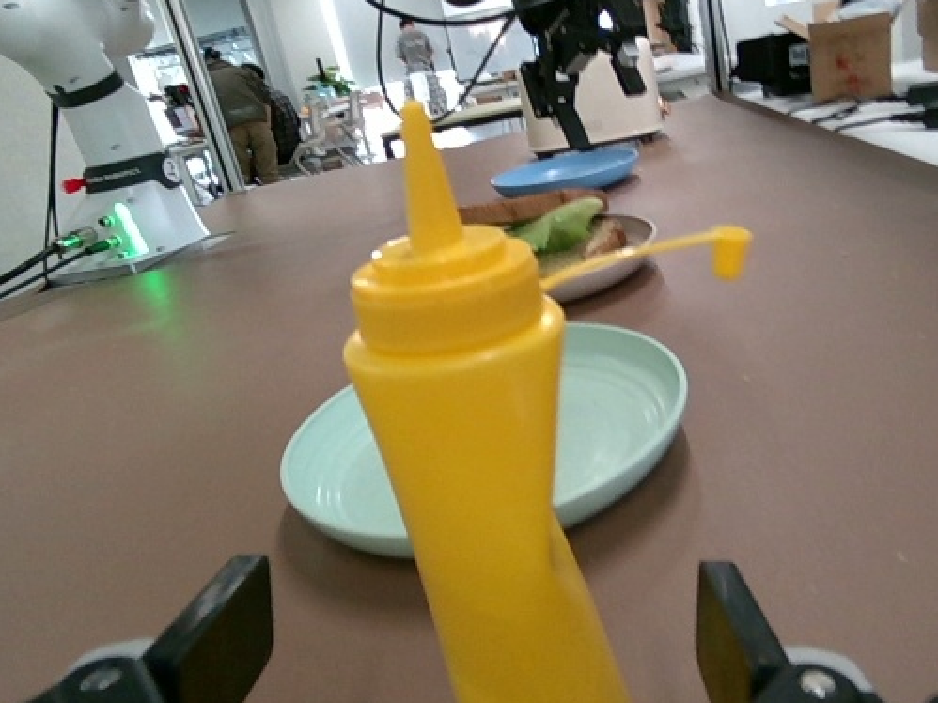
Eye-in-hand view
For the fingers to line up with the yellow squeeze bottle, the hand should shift 4 mm to the left.
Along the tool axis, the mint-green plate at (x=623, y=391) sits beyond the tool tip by 214 mm.
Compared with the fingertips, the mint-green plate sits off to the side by 57 mm to the right.
